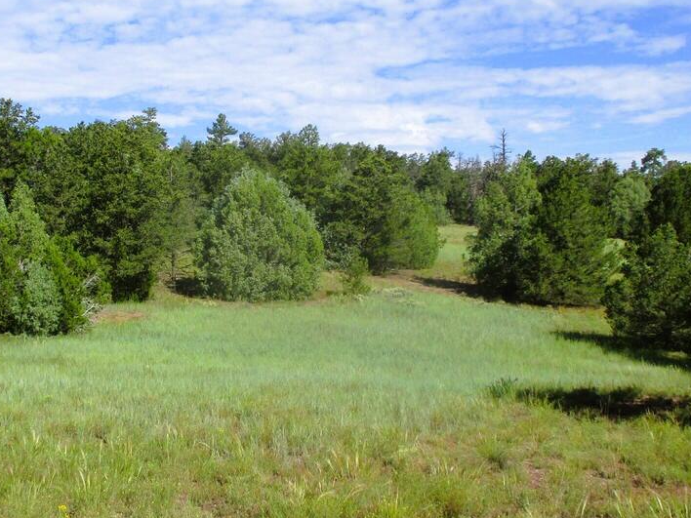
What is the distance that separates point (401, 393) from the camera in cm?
1276

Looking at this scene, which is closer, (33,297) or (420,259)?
(33,297)

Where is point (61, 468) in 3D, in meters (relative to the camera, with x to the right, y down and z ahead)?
(-3.41, 2.53, 7.16)

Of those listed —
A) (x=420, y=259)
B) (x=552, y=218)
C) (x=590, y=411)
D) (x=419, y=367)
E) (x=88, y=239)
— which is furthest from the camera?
(x=420, y=259)

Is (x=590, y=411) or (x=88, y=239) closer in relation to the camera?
(x=590, y=411)

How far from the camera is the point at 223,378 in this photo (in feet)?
47.0

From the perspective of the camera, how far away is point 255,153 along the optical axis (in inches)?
3050

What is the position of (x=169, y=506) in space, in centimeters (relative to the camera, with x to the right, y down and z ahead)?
(-188, 263, 646)

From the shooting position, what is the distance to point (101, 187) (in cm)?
3156

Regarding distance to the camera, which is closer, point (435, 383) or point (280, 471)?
point (280, 471)

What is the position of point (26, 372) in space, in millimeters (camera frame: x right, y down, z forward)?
(-7611, 2715, 14052)

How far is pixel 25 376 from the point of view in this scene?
529 inches

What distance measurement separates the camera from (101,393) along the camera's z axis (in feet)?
38.1

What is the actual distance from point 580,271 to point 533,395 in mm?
27037

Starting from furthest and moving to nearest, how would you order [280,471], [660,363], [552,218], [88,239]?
1. [552,218]
2. [88,239]
3. [660,363]
4. [280,471]

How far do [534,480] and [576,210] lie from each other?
31880 mm

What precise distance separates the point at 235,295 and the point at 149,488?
28313 millimetres

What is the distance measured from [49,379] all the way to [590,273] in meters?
32.8

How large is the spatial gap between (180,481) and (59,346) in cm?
1335

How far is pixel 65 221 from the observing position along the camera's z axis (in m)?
32.2

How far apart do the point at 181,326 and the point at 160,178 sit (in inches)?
450

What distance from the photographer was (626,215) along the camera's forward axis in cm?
6439

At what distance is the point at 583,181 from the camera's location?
39.4 meters
